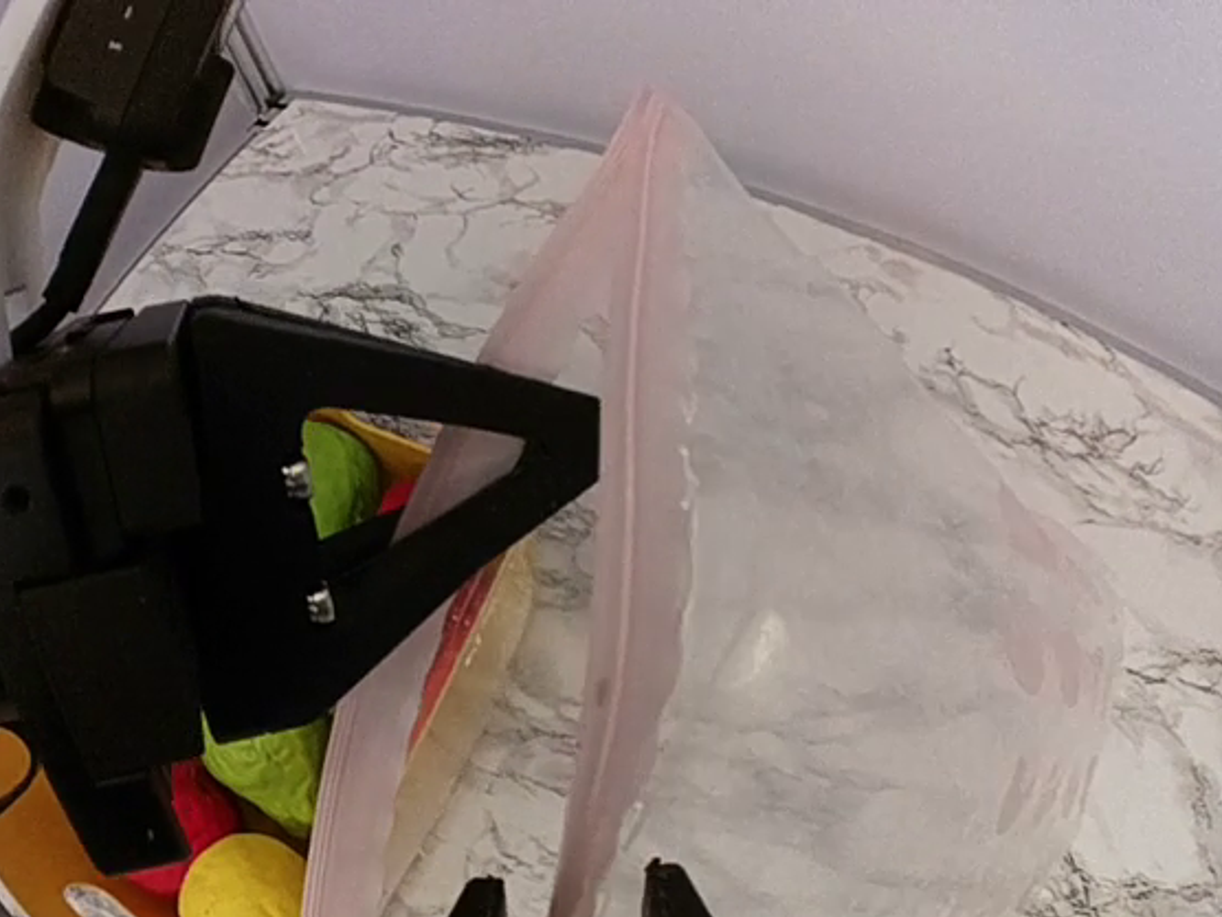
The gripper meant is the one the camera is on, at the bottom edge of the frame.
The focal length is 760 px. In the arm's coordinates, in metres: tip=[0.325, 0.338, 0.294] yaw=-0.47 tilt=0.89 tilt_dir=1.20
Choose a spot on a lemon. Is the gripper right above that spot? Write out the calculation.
Lemon: at (240, 896)
Spot straight below the gripper: (632, 864)
Error right in the image ≈ -0.172 m
Error up in the image ≈ -0.021 m
Image right, in the arm's axes = (cos(yaw), sin(yaw)) = (cos(-0.47), sin(-0.47)) = (0.892, -0.453)
Image up, in the arm's axes = (-sin(yaw), cos(yaw)) = (0.453, 0.892)
Move = error right × image right + error up × image up = -0.172 × (0.892, -0.453) + (-0.021) × (0.453, 0.892) = (-0.163, 0.059) m
New position = tip + move = (0.325, 0.338) + (-0.163, 0.059) = (0.162, 0.397) m
Distance to move = √((-0.163)² + 0.059²) = 0.173 m
Lined up (within 0.02 m)? 0.173 ≥ 0.02, so no
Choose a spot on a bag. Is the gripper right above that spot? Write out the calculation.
Bag: at (851, 665)
Spot straight below the gripper: (632, 864)
Error right in the image ≈ 0.118 m
Error up in the image ≈ 0.095 m
Image right, in the arm's axes = (cos(yaw), sin(yaw)) = (cos(-0.47), sin(-0.47)) = (0.892, -0.453)
Image up, in the arm's axes = (-sin(yaw), cos(yaw)) = (0.453, 0.892)
Move = error right × image right + error up × image up = 0.118 × (0.892, -0.453) + 0.095 × (0.453, 0.892) = (0.148, 0.031) m
New position = tip + move = (0.325, 0.338) + (0.148, 0.031) = (0.473, 0.369) m
Distance to move = √(0.148² + 0.031²) = 0.151 m
Lined up (within 0.02 m)? 0.151 ≥ 0.02, so no
